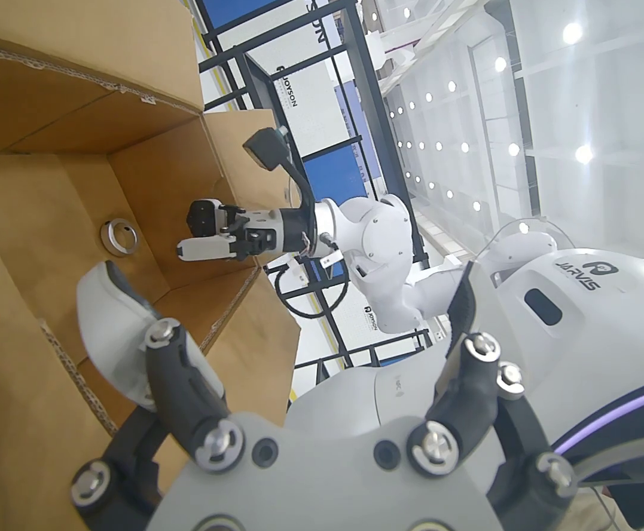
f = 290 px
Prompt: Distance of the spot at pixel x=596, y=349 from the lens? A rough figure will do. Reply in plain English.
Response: The spot at pixel x=596, y=349 sits 27 centimeters from the camera.

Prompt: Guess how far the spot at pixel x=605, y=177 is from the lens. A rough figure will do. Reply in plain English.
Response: Relative to the camera, the spot at pixel x=605, y=177 sits at a depth of 395 centimeters.

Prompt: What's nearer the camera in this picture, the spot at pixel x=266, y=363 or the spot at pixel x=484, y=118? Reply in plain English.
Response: Of the two, the spot at pixel x=266, y=363 and the spot at pixel x=484, y=118, the one nearest the camera is the spot at pixel x=266, y=363.

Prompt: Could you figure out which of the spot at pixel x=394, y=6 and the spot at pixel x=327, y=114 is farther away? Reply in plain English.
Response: Between the spot at pixel x=394, y=6 and the spot at pixel x=327, y=114, the one lying at greater depth is the spot at pixel x=394, y=6.

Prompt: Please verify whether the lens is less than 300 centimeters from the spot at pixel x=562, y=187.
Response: No

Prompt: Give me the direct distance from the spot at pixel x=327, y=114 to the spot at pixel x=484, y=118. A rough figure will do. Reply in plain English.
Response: The estimated distance from the spot at pixel x=484, y=118 to the spot at pixel x=327, y=114 is 405 centimeters.

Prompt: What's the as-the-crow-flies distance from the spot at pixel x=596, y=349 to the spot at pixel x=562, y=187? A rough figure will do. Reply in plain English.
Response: The 3D distance between the spot at pixel x=596, y=349 and the spot at pixel x=562, y=187 comes to 579 centimeters.

